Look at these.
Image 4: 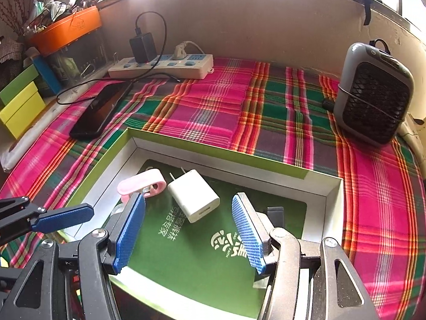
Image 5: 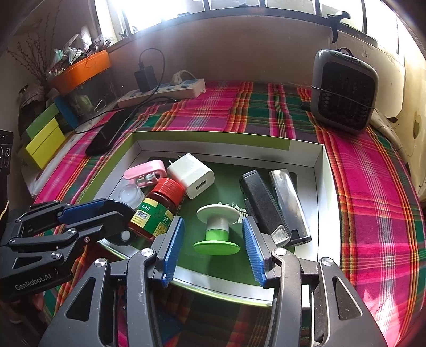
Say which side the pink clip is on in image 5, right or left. left
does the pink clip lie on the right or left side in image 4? left
